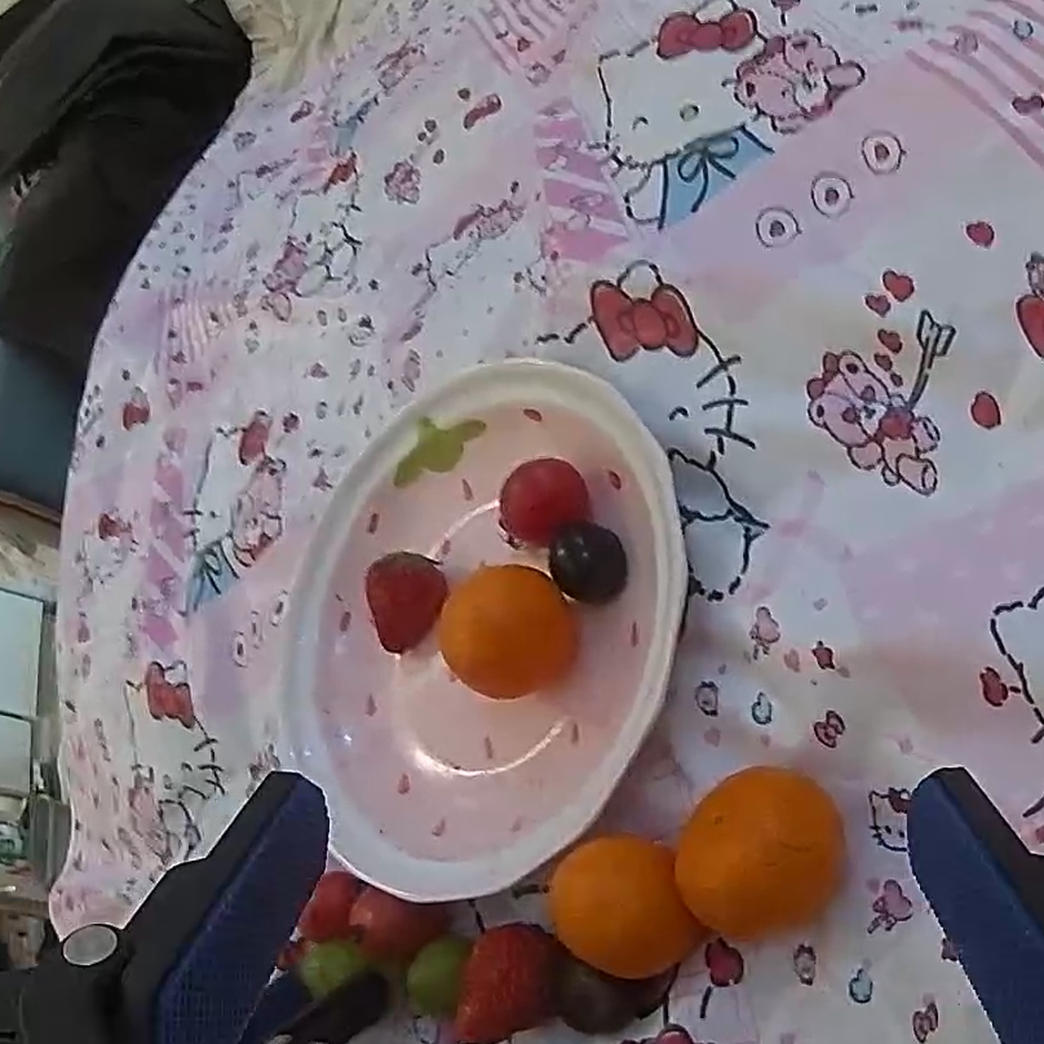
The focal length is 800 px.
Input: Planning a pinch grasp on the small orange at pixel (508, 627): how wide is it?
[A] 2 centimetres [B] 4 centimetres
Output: B
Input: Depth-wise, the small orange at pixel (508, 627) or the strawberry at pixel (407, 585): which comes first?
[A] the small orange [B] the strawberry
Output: A
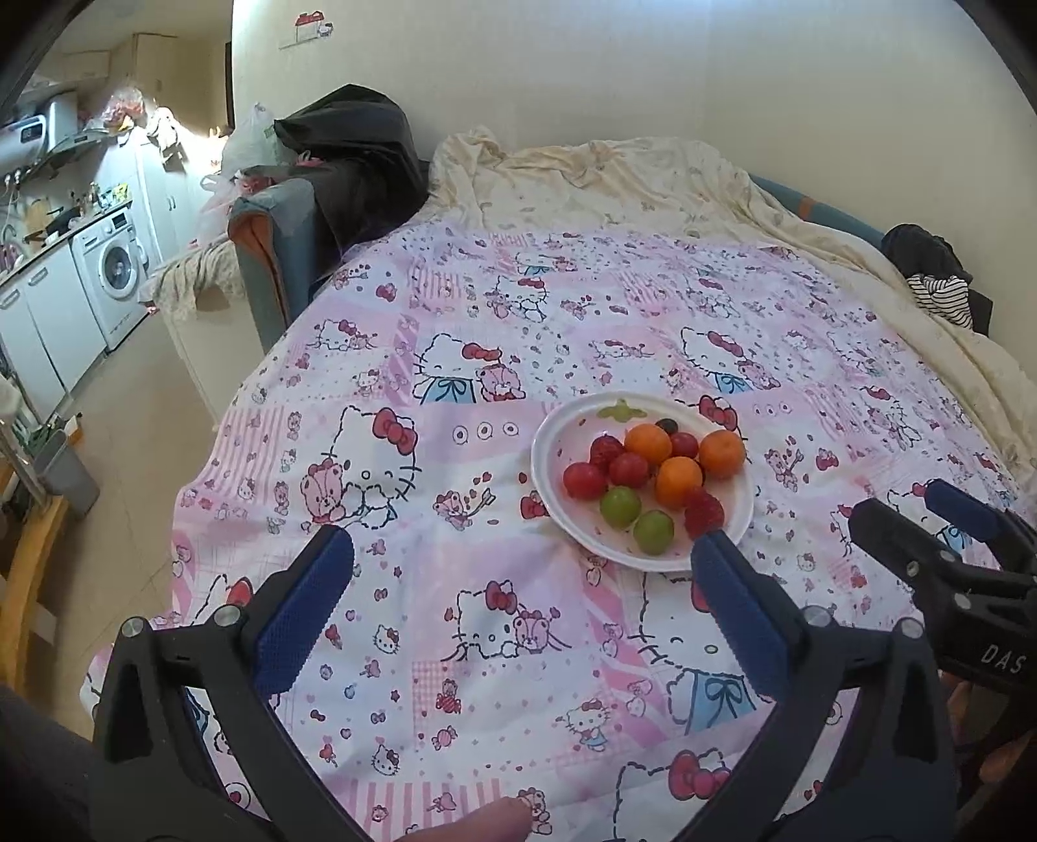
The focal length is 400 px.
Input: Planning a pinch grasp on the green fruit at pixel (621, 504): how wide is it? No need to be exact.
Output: 3 centimetres.
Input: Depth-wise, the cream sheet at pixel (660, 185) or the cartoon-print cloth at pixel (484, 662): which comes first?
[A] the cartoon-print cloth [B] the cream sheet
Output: A
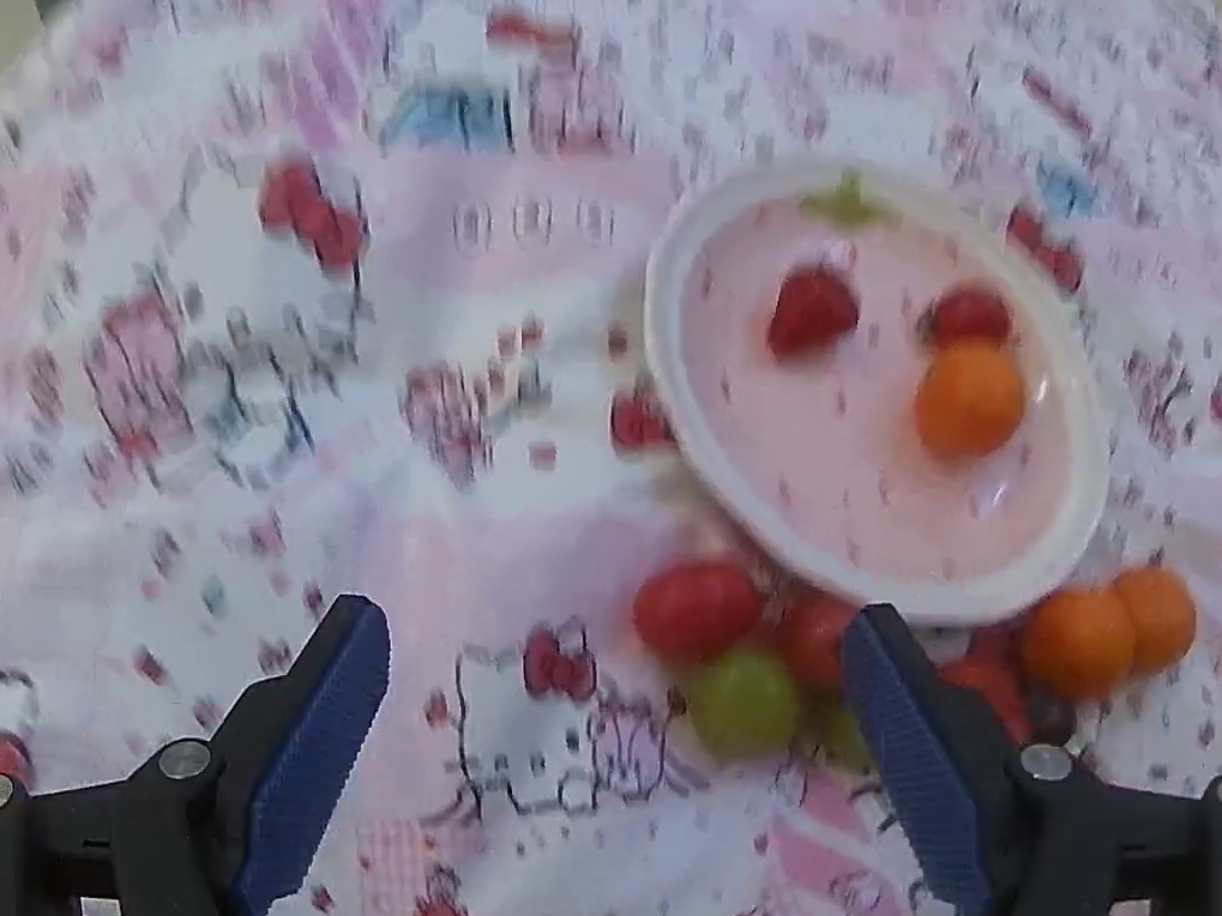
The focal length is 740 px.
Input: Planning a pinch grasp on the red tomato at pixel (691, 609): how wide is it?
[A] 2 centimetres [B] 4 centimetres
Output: B
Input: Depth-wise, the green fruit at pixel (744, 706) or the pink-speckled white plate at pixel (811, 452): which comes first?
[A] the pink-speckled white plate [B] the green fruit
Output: B
